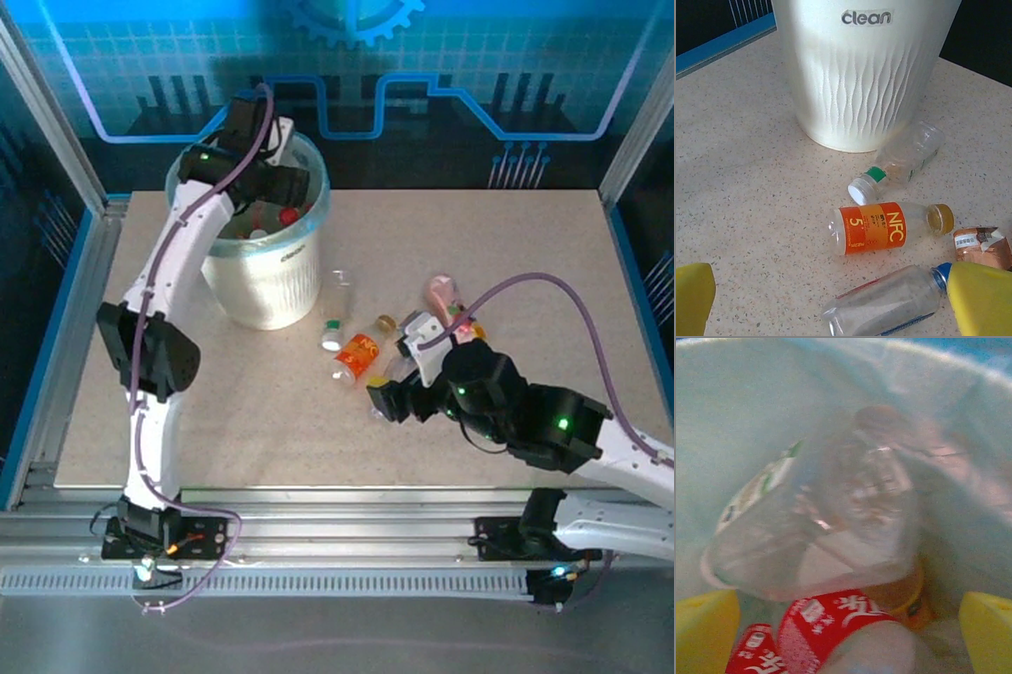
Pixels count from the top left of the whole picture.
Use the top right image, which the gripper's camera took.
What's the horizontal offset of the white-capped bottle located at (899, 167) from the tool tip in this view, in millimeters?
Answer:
Right: 100 mm.
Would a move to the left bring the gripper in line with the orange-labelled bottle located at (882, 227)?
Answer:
No.
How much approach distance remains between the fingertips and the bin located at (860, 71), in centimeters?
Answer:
About 28.3 cm.
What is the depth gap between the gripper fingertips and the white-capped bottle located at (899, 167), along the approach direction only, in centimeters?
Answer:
About 28.4 cm.
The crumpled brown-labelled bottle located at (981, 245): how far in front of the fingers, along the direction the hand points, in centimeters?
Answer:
About 17.5 cm.
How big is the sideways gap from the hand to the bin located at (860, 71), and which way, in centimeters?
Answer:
Right: 3.9 cm.
